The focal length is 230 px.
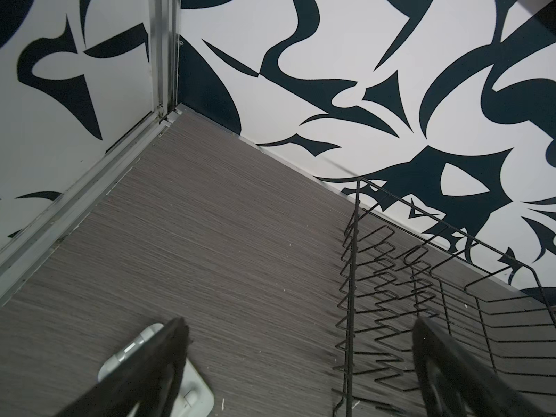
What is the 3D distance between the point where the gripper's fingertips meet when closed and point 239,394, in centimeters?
26.1

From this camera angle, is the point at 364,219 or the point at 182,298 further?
the point at 364,219

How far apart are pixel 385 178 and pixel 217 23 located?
16.42 inches

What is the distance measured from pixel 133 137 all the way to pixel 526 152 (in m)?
0.702

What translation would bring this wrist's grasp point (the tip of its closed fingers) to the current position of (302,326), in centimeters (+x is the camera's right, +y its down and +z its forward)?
(3.2, 11.8, 25.8)

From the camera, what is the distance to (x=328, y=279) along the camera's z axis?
0.407m

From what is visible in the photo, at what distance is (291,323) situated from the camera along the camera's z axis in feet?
1.150

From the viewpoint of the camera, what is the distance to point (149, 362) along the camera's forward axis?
0.084 meters

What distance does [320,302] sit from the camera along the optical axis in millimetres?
382

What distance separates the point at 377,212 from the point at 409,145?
0.606 feet

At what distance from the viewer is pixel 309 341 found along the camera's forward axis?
348 millimetres

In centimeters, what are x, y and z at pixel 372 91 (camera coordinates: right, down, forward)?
(16.1, -18.5, 37.4)

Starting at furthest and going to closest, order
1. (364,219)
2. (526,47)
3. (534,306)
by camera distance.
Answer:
(534,306) → (364,219) → (526,47)

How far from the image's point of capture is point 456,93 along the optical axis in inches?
13.29

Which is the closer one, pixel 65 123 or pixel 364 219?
pixel 65 123

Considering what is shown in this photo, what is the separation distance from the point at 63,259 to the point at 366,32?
47.8cm

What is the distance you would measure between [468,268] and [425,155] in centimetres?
34.1

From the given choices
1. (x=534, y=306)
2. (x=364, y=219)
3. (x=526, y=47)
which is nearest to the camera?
(x=526, y=47)

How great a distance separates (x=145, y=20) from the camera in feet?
1.186

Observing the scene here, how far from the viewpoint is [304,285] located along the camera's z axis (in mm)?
385

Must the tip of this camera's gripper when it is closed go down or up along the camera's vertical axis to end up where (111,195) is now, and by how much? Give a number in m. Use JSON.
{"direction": "up", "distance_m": 0.065}

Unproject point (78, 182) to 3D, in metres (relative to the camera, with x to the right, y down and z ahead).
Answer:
(-0.308, -0.038, 0.389)

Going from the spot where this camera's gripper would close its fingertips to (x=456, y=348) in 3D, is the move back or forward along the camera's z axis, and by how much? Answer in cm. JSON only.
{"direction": "back", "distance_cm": 3.2}

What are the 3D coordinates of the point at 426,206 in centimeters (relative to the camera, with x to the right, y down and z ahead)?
(35.1, -0.4, 51.6)

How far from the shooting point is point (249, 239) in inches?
15.30

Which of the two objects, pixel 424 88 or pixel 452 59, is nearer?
pixel 452 59

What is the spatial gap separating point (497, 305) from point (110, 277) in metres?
0.802
